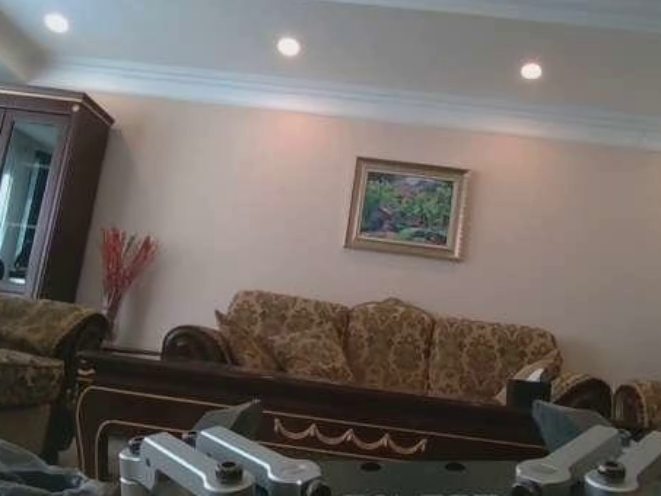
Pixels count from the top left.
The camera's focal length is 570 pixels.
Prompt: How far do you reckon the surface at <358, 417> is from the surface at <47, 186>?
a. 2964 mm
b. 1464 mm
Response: a

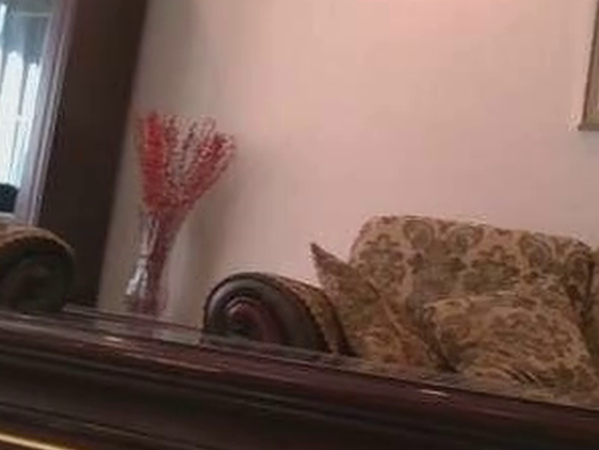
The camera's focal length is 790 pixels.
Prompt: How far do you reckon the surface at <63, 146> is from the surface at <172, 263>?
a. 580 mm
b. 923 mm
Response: a

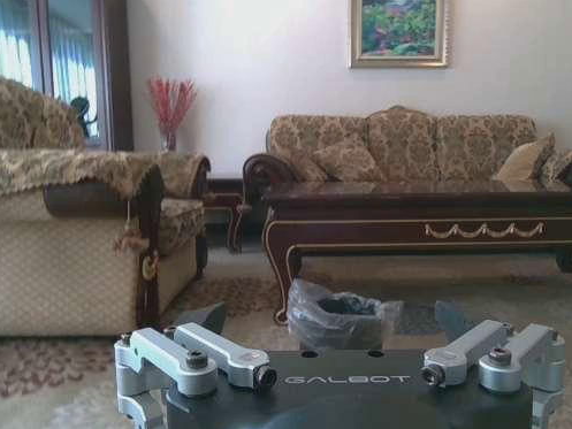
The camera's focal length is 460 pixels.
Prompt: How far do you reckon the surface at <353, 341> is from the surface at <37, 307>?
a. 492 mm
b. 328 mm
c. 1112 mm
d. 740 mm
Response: c

